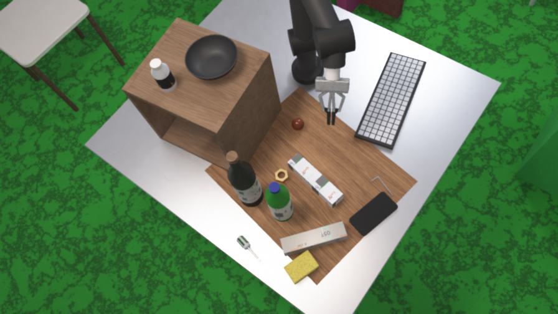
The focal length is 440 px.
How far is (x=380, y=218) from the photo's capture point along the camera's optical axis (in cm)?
132.0

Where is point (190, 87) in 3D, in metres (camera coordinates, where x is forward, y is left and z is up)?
(1.233, 0.245, 0.193)

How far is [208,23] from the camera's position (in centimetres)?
173.1

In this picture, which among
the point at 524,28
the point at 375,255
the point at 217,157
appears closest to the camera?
the point at 375,255

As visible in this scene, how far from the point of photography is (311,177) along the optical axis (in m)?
1.367

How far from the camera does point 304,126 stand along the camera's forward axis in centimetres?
149.0

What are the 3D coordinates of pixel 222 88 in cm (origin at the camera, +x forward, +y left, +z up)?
(121.9, 15.5, 18.8)

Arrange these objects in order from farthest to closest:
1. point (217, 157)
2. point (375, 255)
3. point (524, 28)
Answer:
1. point (524, 28)
2. point (217, 157)
3. point (375, 255)

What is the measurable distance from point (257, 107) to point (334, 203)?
1.217ft

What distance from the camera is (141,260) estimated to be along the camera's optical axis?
2.142 meters

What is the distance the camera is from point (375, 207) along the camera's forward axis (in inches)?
52.63

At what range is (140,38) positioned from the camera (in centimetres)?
273.4

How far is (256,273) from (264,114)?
1.608 feet

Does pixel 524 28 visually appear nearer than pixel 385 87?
No

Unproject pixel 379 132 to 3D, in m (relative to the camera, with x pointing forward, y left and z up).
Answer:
(1.430, -0.325, 0.079)

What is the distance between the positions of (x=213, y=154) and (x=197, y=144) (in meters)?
0.072

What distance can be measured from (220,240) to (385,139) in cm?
61.0

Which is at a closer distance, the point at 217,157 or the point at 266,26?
the point at 217,157

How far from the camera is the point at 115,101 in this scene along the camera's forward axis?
2.556m

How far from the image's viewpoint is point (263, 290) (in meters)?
2.015

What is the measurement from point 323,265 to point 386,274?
802 millimetres

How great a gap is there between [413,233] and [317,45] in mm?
1205
